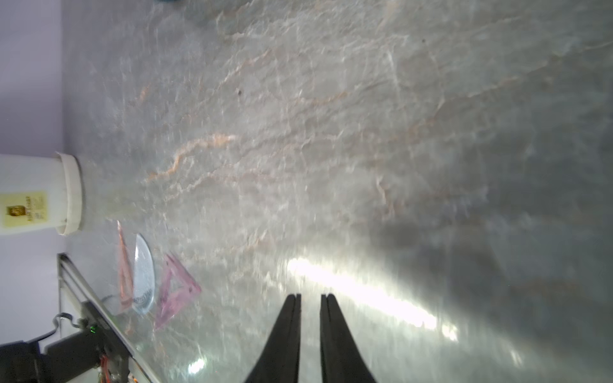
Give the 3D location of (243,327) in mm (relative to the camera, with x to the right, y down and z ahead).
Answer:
(-58, 120, 196)

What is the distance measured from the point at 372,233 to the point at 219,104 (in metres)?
0.170

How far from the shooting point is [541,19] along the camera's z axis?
9.1cm

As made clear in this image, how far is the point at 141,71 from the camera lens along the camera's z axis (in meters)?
0.281

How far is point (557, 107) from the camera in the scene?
90mm

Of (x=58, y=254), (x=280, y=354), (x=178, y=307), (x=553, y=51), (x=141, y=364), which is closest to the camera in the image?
(x=280, y=354)

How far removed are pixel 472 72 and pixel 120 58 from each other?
0.432 metres

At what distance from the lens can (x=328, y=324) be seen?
7.7 cm

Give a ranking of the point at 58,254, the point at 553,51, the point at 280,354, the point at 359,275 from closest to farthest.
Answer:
the point at 280,354 < the point at 553,51 < the point at 359,275 < the point at 58,254

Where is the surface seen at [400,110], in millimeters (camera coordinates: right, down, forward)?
(52, -40, 122)

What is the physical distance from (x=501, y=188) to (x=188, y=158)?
0.255 meters

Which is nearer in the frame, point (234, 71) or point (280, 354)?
point (280, 354)

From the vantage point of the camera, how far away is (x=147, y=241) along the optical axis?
29.0 centimetres

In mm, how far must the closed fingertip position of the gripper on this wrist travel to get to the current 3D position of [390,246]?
61

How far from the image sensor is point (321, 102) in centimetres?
14.7

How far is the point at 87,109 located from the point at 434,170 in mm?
579

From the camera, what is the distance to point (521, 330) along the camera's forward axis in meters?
0.099

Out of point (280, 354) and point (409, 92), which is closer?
point (280, 354)

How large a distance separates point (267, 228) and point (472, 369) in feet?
0.475

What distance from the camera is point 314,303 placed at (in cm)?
15.5

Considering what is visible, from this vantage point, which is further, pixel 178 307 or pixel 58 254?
pixel 58 254

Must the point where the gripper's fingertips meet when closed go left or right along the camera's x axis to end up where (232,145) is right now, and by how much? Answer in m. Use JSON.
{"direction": "left", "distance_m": 0.068}

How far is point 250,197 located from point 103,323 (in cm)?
45.0

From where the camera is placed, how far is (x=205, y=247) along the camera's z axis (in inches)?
8.63

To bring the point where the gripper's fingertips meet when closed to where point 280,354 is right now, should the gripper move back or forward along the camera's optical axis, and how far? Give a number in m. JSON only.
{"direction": "back", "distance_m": 0.030}

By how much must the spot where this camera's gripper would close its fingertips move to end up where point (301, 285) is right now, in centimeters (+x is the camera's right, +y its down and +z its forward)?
(-0.5, 1.8, 6.5)

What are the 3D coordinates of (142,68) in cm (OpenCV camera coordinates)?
(-21.6, -14.3, 27.9)
